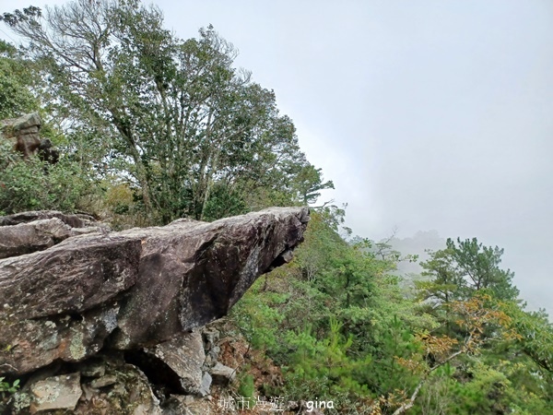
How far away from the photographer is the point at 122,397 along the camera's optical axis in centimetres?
381

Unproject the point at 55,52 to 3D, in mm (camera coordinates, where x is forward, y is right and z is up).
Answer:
(10305, -8058, 5669)

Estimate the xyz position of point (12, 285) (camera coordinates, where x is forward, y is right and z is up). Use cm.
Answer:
(316, -296, -87)

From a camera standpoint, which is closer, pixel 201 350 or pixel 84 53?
pixel 201 350

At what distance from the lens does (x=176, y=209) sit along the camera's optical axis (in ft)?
35.9

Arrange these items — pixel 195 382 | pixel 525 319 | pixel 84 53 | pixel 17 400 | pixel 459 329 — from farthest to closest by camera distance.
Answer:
1. pixel 459 329
2. pixel 84 53
3. pixel 525 319
4. pixel 195 382
5. pixel 17 400

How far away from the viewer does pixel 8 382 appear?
3205 millimetres

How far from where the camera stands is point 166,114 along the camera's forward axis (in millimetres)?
10898

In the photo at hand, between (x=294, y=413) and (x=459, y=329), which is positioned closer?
(x=294, y=413)

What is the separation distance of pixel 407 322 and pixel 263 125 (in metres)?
9.76

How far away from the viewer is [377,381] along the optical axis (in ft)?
22.5

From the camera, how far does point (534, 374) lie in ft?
25.4

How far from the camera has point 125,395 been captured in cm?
385

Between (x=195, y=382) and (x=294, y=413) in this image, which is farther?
(x=294, y=413)

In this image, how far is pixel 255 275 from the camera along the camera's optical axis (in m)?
5.50

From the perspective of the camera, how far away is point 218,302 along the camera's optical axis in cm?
475

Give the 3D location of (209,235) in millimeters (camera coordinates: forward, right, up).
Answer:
(4586, -1086, -457)

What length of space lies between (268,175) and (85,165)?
6.97 meters

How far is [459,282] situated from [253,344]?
50.0 ft

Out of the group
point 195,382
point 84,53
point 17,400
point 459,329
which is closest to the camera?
point 17,400

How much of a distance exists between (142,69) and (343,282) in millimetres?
11033

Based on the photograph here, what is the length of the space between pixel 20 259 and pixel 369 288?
980cm

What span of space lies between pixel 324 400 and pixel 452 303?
256 inches
